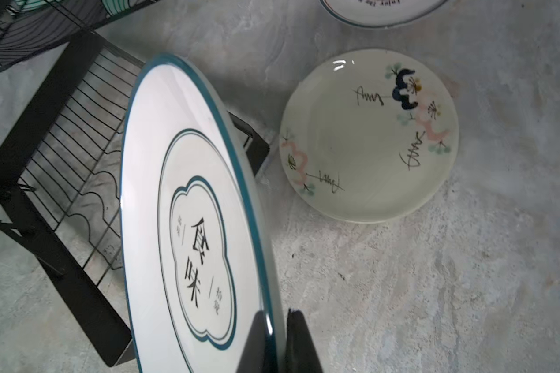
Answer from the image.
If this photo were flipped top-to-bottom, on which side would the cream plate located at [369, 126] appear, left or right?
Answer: right
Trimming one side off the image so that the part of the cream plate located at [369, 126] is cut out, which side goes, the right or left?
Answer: right
